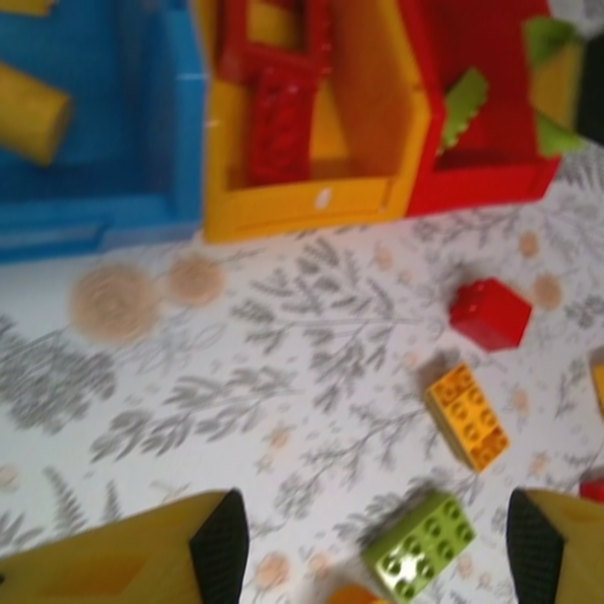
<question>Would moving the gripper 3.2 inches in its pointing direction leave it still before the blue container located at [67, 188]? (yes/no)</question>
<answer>yes</answer>
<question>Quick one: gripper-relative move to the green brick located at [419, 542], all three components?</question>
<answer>The green brick located at [419, 542] is 1.1 inches right, 6.6 inches down and 5.5 inches forward.</answer>
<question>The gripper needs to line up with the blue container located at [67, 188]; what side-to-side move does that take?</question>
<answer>Maybe 6.0 inches left.</answer>
